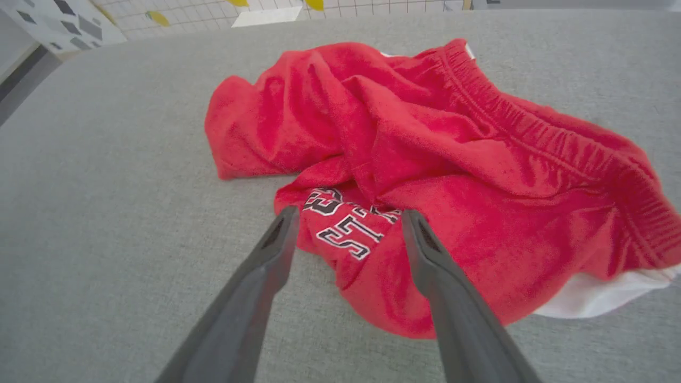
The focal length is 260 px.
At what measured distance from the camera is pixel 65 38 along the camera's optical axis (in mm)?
1112

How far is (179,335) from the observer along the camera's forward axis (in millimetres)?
154

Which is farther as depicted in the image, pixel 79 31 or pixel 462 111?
pixel 79 31

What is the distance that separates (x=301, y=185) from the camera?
0.555 ft

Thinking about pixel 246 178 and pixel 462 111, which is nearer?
pixel 462 111

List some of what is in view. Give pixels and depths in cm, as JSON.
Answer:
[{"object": "ribbed elastic waistband", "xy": [532, 127], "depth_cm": 13.7}]

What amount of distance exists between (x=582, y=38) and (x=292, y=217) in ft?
0.960

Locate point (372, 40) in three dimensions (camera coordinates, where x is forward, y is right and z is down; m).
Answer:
(0.250, 0.030, -0.142)

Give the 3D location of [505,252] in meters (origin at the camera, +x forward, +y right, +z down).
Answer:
(0.123, 0.078, 0.030)

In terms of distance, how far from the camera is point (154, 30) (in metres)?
0.984

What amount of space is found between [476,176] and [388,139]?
0.156 feet

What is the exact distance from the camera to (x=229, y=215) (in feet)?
0.602

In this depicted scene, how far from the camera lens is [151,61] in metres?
0.292

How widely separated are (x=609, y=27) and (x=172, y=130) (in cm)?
40.0

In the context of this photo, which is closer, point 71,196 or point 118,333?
point 118,333

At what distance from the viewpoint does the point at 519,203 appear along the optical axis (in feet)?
0.427

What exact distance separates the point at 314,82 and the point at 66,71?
1.272 feet

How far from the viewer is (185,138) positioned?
0.222m
